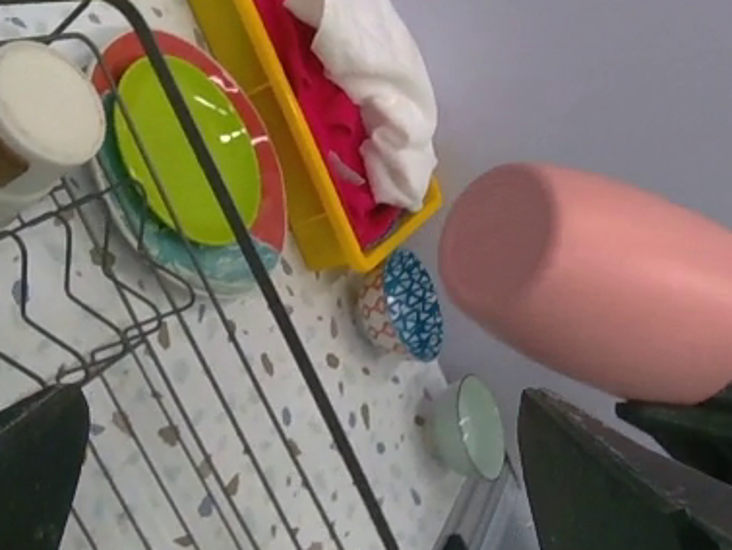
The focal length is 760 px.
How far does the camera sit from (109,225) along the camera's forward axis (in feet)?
1.69

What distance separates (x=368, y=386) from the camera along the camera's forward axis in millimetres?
748

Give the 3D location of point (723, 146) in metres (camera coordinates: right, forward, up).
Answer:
(0.358, 0.765, 0.129)

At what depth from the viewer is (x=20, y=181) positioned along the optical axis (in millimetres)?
358

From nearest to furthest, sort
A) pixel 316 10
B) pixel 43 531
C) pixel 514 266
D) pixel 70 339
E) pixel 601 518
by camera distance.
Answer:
pixel 601 518, pixel 43 531, pixel 514 266, pixel 70 339, pixel 316 10

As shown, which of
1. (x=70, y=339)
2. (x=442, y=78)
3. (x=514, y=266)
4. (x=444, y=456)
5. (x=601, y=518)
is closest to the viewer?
(x=601, y=518)

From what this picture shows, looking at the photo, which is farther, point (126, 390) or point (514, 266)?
point (126, 390)

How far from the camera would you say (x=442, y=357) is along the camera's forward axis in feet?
3.14

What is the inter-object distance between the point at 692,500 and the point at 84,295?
449 mm

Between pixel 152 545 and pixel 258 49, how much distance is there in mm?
401

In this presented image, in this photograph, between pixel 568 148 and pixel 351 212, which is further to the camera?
pixel 568 148

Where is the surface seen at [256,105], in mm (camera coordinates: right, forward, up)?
(-97, 666, 150)

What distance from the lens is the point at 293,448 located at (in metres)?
0.62

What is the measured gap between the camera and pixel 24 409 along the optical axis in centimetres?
11.9

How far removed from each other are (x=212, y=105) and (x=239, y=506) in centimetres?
31.5

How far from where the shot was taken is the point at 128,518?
0.46 meters

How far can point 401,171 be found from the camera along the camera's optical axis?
71.4 centimetres

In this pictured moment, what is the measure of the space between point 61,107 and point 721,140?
648 mm

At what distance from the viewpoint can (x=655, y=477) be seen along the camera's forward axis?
9.7 cm

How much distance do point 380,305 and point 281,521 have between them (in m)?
0.22

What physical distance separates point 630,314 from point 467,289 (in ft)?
0.18

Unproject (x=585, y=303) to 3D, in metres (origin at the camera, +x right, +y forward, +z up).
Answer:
(0.074, 0.256, -0.009)

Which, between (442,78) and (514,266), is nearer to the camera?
(514,266)
